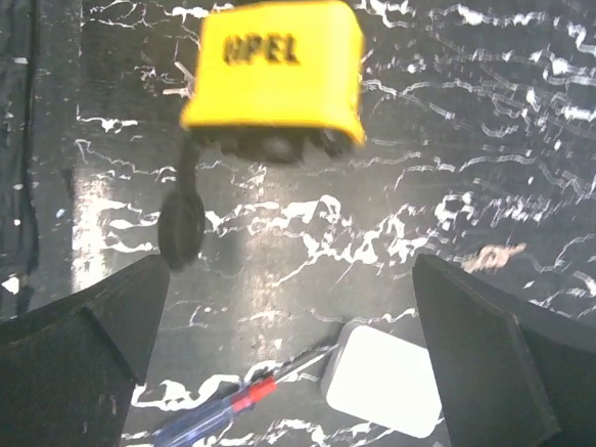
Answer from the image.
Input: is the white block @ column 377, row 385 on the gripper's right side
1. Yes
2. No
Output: 1.
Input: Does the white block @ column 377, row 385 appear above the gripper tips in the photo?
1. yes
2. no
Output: 2.
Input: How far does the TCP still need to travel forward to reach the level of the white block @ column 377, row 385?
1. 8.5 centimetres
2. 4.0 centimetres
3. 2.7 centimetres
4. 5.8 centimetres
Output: 2.
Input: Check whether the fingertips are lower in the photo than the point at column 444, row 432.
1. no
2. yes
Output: 1.
